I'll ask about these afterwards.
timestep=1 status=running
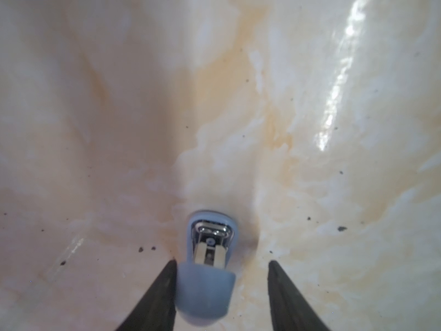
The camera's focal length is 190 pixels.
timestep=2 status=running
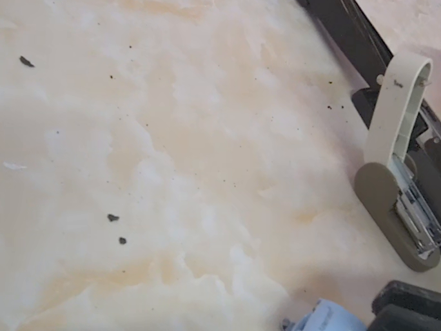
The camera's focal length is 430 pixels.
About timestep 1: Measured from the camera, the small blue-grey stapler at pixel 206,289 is 7.5 cm away.
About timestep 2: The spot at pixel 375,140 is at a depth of 22.6 cm.
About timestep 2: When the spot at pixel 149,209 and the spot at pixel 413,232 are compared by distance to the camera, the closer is the spot at pixel 149,209.
